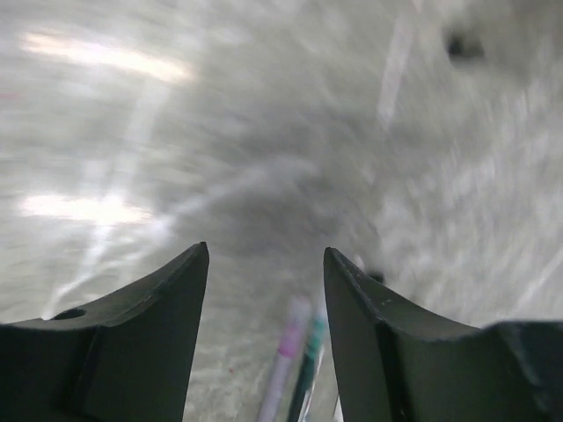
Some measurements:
camera range to pixel (368, 194) = 0.207 metres
pixel (434, 51) distance from viewpoint = 0.190 metres
measured depth of pixel (135, 251) = 0.189 metres
pixel (275, 232) camera range = 0.202 metres
distance from camera to pixel (62, 265) = 0.183 metres
sensor-to-pixel (196, 230) distance = 0.192 metres
camera-to-pixel (286, 207) distance = 0.199 metres
true distance pixel (62, 265) to pixel (286, 207) = 0.125 metres
